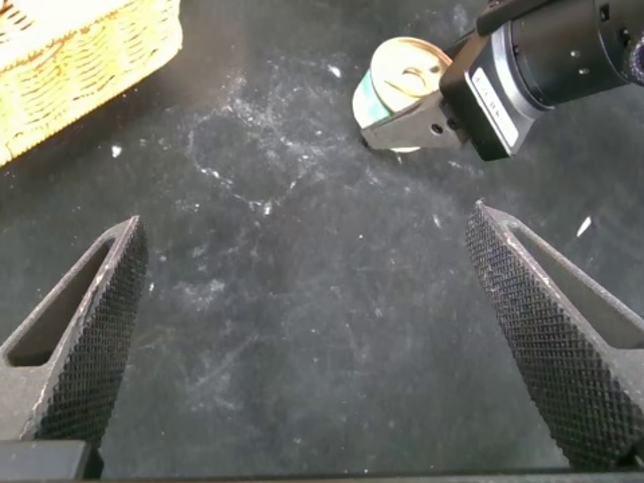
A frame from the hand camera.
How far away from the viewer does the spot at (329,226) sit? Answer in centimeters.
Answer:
26.2
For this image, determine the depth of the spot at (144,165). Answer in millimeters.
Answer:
235
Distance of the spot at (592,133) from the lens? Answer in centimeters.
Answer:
36.6
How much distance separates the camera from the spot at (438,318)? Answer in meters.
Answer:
0.268
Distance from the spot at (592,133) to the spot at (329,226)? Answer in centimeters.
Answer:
24.5
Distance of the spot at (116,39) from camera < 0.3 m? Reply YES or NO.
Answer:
YES.
